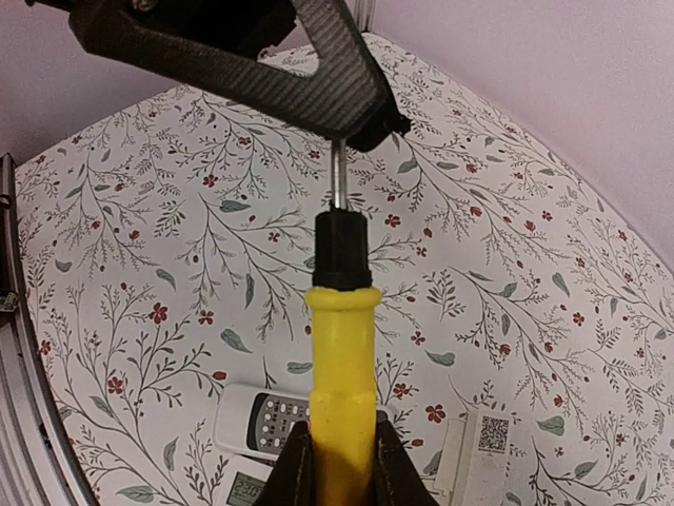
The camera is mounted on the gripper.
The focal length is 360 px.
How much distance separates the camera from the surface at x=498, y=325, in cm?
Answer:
About 31.9 cm.
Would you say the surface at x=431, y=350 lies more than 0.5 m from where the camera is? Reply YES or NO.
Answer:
NO.
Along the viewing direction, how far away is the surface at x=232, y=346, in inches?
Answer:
About 11.3 in.
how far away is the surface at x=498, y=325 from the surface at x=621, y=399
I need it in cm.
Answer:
About 17.7 cm.
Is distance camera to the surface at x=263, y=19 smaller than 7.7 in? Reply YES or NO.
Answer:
YES.
